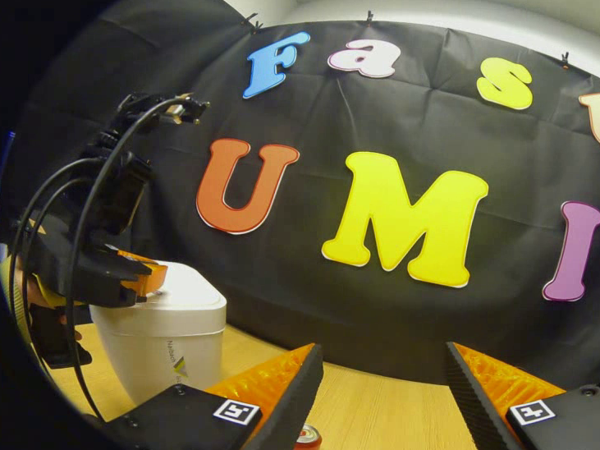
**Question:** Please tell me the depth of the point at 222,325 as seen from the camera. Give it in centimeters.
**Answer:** 36.6 cm.

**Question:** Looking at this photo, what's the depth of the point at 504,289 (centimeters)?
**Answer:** 47.4 cm.

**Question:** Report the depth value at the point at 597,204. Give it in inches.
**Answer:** 14.8 in.

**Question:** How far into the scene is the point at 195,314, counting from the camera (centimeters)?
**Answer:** 33.4 cm.

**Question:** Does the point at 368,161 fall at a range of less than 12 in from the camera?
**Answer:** No.

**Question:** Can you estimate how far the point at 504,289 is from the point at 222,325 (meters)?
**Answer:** 0.623 m.

